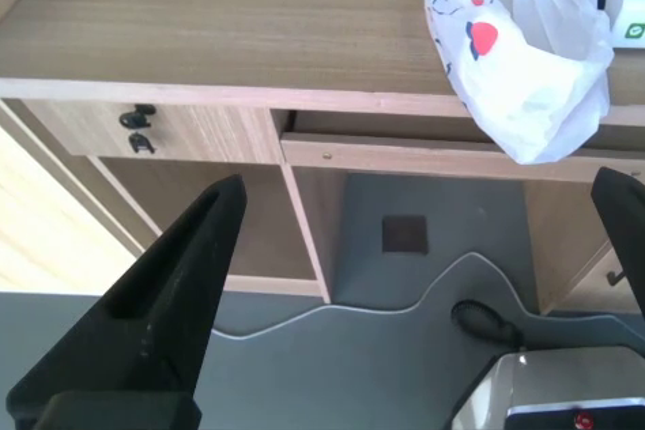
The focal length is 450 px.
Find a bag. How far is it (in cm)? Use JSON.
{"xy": [525, 63], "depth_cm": 33.1}
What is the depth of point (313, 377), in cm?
97.1
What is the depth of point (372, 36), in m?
0.492
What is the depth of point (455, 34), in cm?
36.4
